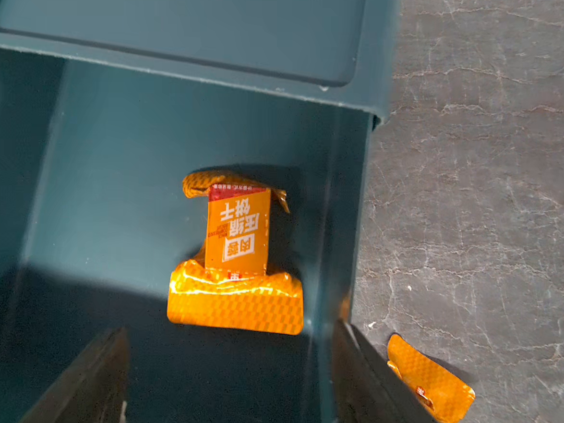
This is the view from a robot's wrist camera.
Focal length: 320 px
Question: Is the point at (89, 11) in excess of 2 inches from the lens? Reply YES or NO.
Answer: YES.

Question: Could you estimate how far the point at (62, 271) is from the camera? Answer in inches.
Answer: 7 inches.

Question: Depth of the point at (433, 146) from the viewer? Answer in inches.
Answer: 14 inches.

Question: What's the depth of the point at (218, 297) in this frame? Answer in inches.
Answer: 7 inches.

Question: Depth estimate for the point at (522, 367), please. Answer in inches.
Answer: 13 inches.

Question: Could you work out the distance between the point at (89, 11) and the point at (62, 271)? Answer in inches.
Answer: 5 inches.

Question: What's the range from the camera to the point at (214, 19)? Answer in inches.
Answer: 5 inches.

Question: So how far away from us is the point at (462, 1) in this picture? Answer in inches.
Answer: 15 inches.

